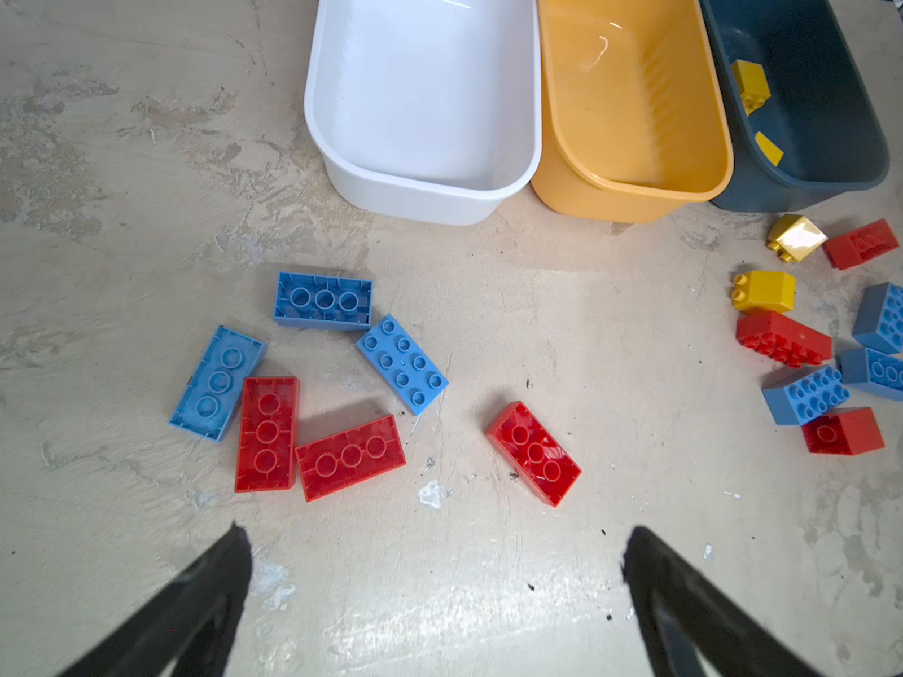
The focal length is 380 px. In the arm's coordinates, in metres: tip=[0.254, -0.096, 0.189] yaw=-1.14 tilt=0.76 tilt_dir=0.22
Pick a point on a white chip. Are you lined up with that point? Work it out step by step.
White chip: at (430, 492)
Spot straight below the gripper: (383, 480)
Error right in the picture: about 0.033 m
Error up in the picture: about -0.009 m
Picture right, in the arm's axes = (cos(yaw), sin(yaw)) = (cos(-1.14), sin(-1.14)) = (0.418, -0.909)
Picture up, in the arm's axes = (-sin(yaw), cos(yaw)) = (0.909, 0.418)
Move = error right * picture right + error up * picture up = 0.033 * (0.418, -0.909) + (-0.009) * (0.909, 0.418) = (0.006, -0.034) m
Goal = tip + move = (0.254, -0.096) + (0.006, -0.034) = (0.260, -0.130) m
Distance to move = sqrt(0.006^2 + (-0.034)^2) = 0.035 m
Lined up (within 0.02 m)? 0.035 >= 0.02, so no
